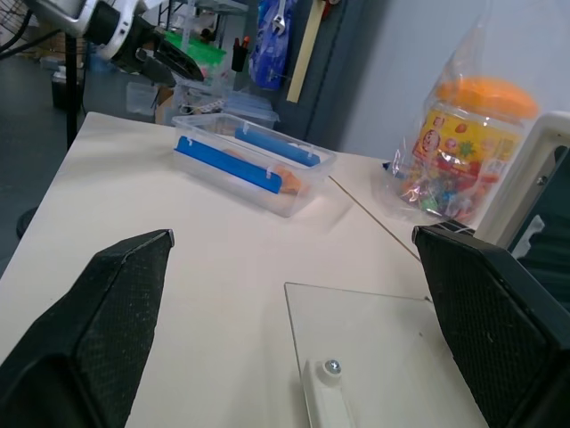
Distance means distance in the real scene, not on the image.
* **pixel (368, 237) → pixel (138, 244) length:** 15.3 inches
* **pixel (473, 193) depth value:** 21.7 inches
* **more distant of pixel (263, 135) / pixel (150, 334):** pixel (263, 135)
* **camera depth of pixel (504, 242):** 10.5 inches
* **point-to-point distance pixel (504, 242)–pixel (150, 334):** 10.8 inches
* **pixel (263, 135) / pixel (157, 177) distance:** 6.8 inches
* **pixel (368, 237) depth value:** 17.4 inches
